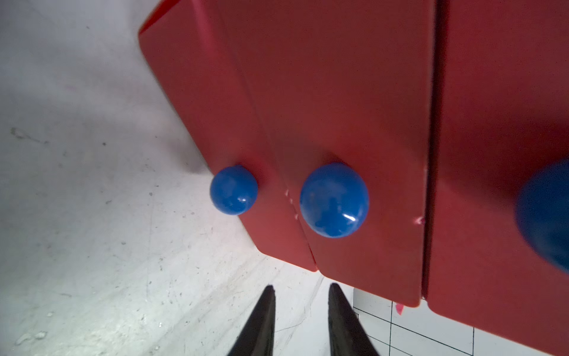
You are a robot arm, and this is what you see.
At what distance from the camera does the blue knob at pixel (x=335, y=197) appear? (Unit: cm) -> Roughly 8.1 cm.
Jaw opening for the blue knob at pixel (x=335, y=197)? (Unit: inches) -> I'd put it at 1.1 in.
